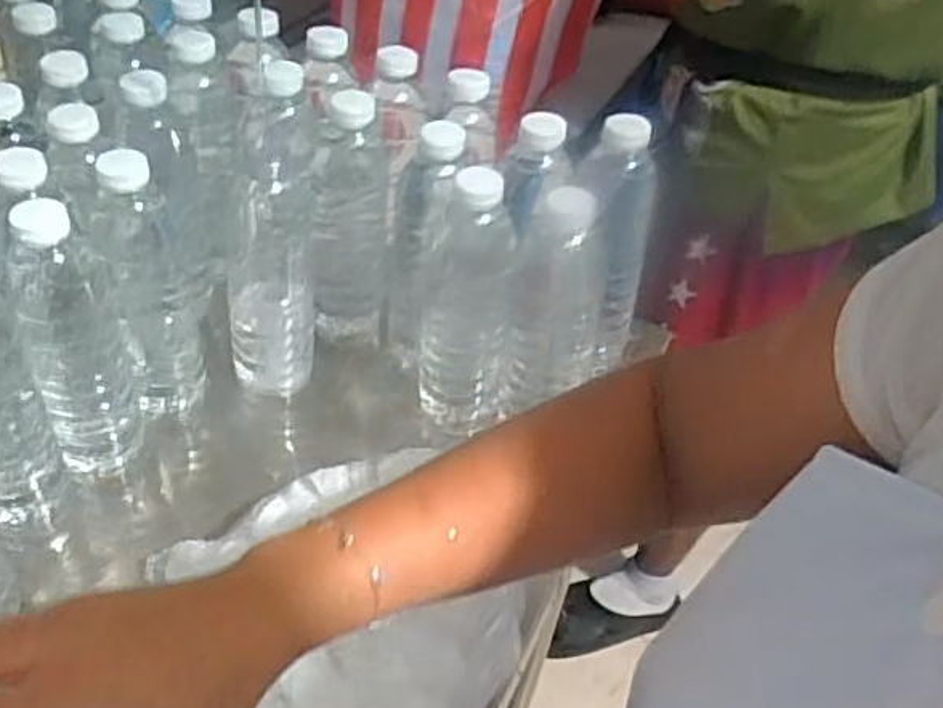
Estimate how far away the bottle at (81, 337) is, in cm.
58.6
